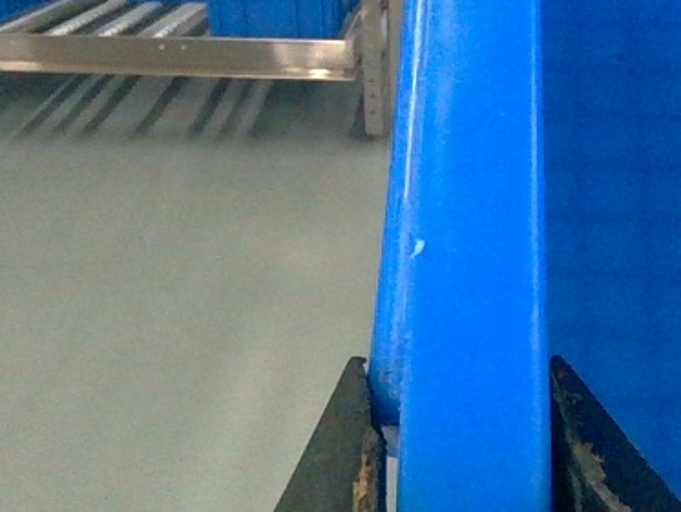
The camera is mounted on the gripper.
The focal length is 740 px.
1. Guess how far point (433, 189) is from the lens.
Approx. 3.4 inches.
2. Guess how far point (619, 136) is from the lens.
Approx. 10.0 inches.
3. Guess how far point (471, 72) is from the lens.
Approx. 3.7 inches.
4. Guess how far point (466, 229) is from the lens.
Approx. 3.3 inches.
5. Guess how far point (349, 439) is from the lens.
Approx. 3.1 inches.
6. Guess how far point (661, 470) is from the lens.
Approx. 8.3 inches.
